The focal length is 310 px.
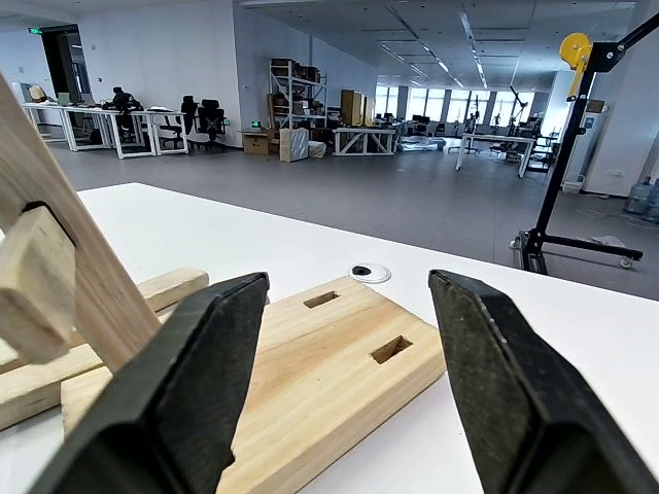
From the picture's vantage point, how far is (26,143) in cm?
8.7

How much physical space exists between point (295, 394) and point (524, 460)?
157 millimetres

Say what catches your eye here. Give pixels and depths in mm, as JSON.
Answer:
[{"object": "seat board", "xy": [309, 371], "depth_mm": 210}, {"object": "tilted leg", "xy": [95, 291], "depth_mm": 108}]

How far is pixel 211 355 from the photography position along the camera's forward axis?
0.065 m

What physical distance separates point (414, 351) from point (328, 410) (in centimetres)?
8.0

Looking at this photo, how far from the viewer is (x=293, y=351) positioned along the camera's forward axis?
0.225 m

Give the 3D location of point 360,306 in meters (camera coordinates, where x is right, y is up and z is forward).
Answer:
(0.020, -0.038, 0.276)

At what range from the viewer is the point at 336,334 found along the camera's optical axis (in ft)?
0.796

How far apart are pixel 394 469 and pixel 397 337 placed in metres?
0.089

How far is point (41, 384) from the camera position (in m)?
0.202

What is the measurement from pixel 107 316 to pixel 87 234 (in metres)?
0.031

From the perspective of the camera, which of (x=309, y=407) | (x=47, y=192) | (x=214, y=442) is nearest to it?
(x=214, y=442)

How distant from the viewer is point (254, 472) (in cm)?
15.2

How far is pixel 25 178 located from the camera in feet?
0.288

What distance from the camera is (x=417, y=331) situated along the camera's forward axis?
24.8cm

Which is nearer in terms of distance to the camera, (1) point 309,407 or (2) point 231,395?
(2) point 231,395

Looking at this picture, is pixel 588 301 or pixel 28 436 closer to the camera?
pixel 28 436

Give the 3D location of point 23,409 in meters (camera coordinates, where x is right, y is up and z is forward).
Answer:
(-0.200, -0.093, 0.194)
